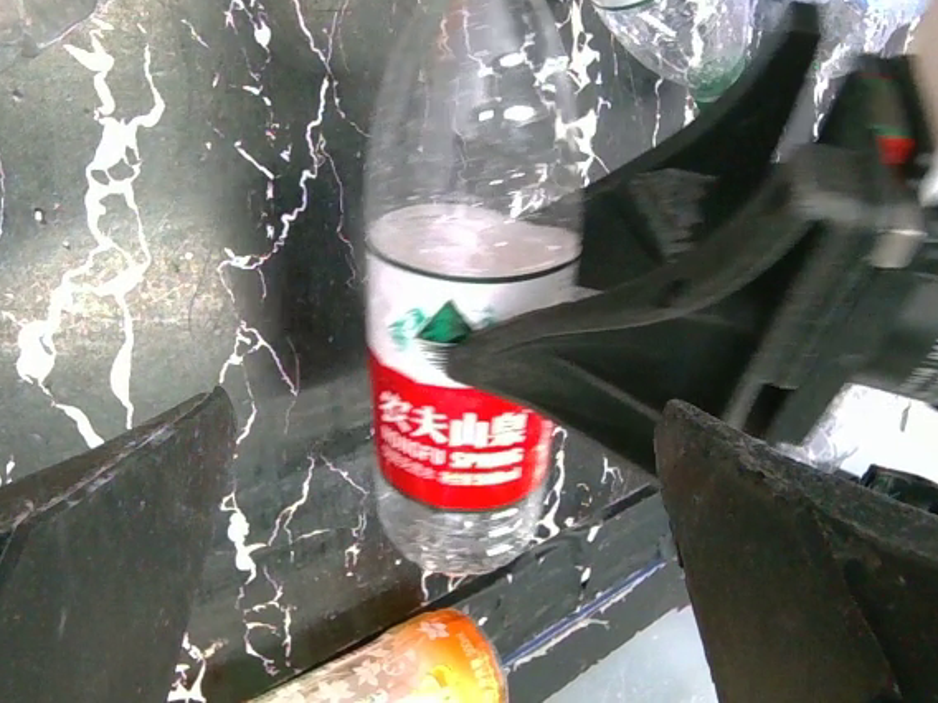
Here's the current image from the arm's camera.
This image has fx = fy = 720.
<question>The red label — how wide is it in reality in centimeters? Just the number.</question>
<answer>6.0</answer>
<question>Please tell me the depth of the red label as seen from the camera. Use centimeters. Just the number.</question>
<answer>22.8</answer>
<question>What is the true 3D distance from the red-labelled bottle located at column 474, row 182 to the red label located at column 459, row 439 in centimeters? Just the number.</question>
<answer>8.3</answer>
